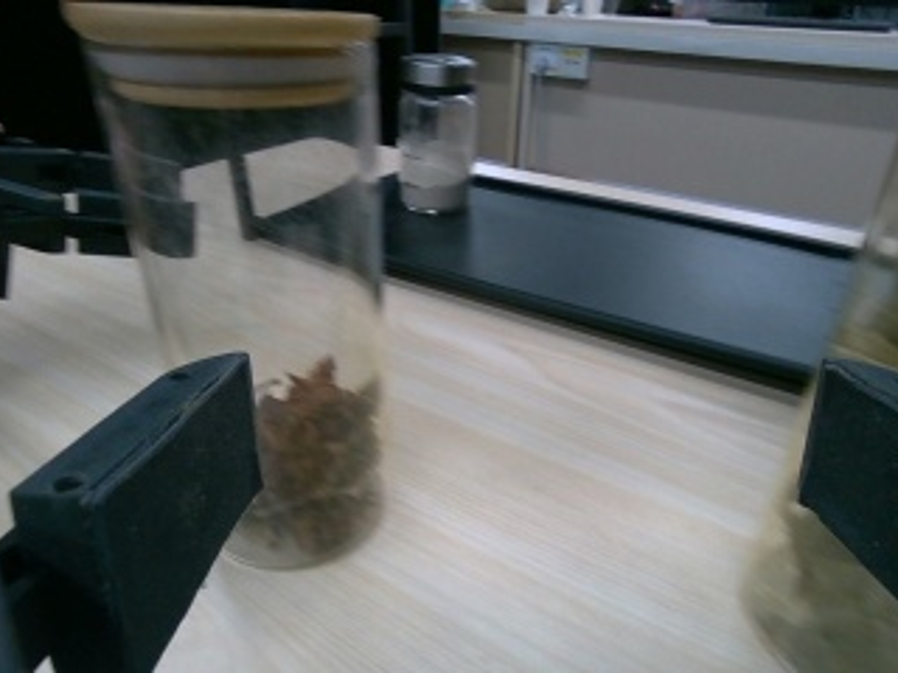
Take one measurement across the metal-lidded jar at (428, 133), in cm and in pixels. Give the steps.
Actual size ≈ 5.6 cm
Opposite edges: (400, 132), (476, 136)
Size in pixels = sqrt((476 - 400)^2 + (136 - 132)^2) = 76 px
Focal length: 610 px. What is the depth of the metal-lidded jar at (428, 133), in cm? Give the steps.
Depth = focal length * actual size / size in pixels = 610 * 5.6 / 76 = 44.9 cm
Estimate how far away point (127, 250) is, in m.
0.232
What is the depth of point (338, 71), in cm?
13.4
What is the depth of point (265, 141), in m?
0.131
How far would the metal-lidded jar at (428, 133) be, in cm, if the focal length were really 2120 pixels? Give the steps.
Depth = focal length * actual size / size in pixels = 2120 * 5.6 / 76 = 156.2 cm
